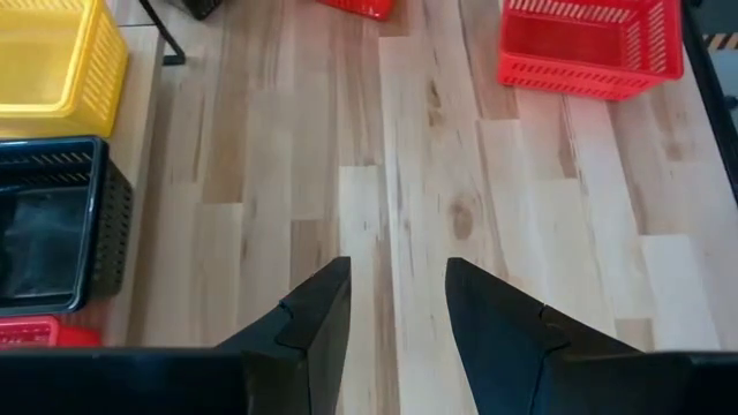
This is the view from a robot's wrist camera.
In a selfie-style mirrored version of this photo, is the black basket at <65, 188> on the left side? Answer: no
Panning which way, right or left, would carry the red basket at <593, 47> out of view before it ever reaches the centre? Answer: left
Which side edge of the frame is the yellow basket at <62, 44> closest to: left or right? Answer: left
